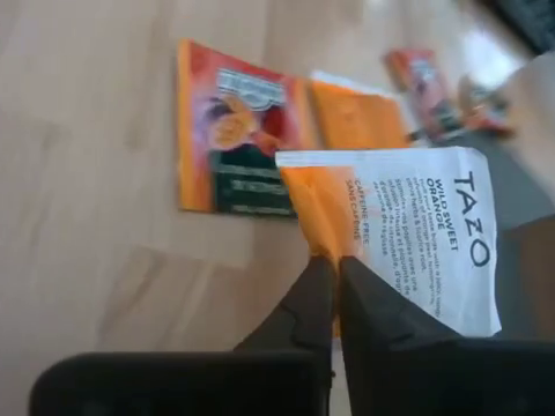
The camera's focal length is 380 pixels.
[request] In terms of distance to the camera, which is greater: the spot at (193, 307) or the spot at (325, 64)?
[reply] spot at (325, 64)
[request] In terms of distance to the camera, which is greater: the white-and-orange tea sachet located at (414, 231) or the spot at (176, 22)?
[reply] spot at (176, 22)
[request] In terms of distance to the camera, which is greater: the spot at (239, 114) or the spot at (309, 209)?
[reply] spot at (239, 114)
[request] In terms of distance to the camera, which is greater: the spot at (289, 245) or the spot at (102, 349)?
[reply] spot at (289, 245)
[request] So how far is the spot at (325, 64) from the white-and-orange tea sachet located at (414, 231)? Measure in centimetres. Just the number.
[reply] 12.8
